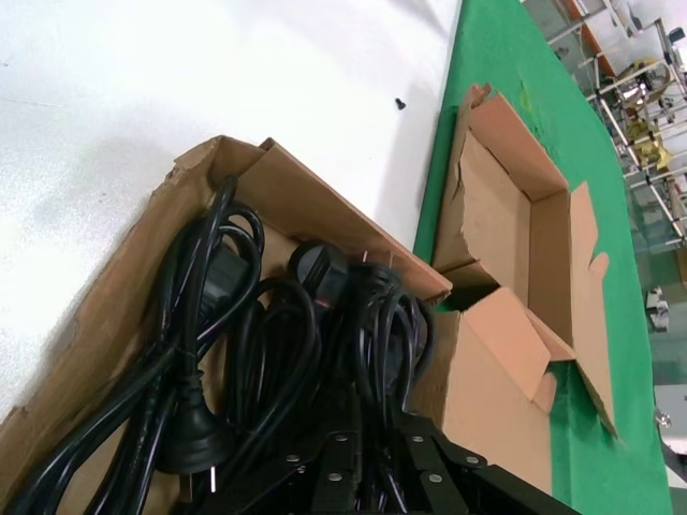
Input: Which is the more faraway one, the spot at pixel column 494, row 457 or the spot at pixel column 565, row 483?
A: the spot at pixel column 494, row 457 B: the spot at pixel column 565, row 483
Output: B
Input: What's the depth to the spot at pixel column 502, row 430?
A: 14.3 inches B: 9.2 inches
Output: A
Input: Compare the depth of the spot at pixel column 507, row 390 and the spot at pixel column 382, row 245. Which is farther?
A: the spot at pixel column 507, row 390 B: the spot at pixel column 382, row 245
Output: A
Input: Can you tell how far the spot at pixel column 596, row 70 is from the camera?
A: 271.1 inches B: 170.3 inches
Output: B
